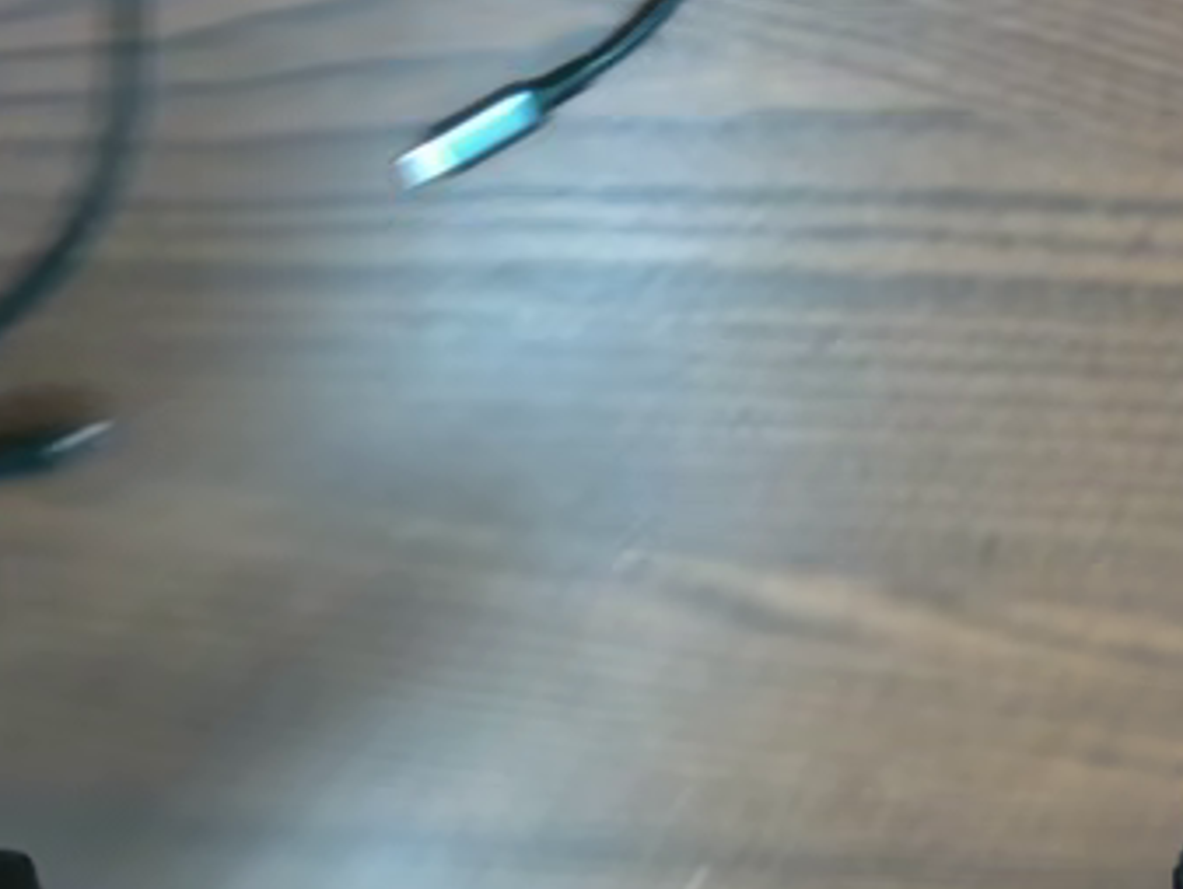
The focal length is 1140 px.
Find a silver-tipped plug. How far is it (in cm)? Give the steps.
Pixel: (491, 124)
Opposite edges: (395, 173), (539, 101)
Size in the image = sqrt((539 - 395)^2 + (173 - 101)^2) = 161 px
Actual size ≈ 3.6 cm
Distance from the camera = focal length * actual size / size in the image = 1140 * 3.6 / 161 = 25.5 cm
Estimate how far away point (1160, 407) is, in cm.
30.9
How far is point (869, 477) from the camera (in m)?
0.29
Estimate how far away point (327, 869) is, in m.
0.27
